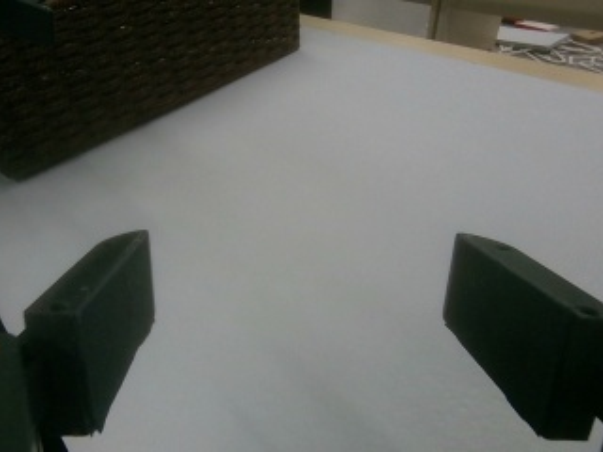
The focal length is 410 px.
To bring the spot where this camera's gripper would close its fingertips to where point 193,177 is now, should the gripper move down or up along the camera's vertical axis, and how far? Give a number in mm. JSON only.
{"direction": "up", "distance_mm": 46}

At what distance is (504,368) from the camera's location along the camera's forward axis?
83 millimetres

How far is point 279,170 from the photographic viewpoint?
0.334 metres

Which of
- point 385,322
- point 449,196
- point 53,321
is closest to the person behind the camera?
point 53,321

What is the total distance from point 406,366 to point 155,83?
341 millimetres

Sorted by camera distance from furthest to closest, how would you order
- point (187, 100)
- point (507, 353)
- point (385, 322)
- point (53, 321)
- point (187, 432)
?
point (187, 100) > point (385, 322) > point (187, 432) > point (507, 353) > point (53, 321)

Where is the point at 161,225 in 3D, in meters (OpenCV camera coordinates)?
(-0.102, -0.001, 0.290)

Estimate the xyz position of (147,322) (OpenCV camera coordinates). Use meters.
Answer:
(-0.035, 0.022, 0.090)

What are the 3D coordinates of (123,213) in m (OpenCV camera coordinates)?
(-0.136, -0.009, 0.301)

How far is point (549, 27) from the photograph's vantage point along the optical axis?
2.133 m

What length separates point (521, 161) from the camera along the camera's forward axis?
329 millimetres

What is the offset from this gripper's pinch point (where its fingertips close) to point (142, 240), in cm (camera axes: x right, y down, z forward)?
(-3.4, -0.3, -2.4)

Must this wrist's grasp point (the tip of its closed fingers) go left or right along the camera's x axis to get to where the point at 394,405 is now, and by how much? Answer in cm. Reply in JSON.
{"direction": "right", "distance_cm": 4.4}

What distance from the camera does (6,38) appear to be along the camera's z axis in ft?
0.927

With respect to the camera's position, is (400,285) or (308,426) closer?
(308,426)

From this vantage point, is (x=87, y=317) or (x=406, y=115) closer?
(x=87, y=317)

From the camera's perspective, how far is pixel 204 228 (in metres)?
0.285

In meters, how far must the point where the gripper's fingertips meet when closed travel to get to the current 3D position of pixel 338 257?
0.152

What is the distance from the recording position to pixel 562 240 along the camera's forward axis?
26.6cm

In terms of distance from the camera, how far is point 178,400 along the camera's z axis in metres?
0.195

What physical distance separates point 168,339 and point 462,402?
0.150 metres

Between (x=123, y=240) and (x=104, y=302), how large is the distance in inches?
0.80

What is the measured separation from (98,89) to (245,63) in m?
0.178

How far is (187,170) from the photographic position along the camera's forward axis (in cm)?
34.0

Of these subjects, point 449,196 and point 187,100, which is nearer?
point 449,196

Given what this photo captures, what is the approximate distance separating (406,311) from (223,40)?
350 millimetres

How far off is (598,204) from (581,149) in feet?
0.218
